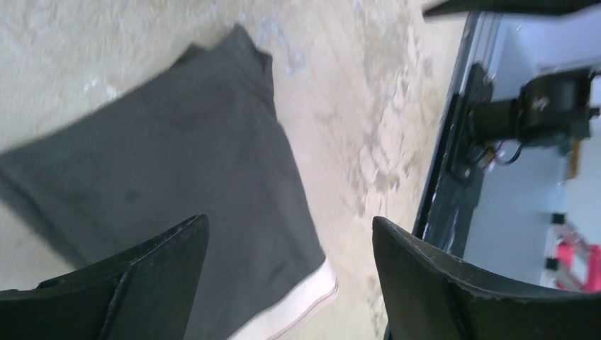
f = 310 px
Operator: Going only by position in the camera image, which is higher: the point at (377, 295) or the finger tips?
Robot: The finger tips.
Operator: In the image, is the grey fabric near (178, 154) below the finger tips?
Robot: No.
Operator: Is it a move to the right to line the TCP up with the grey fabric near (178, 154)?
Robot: No.
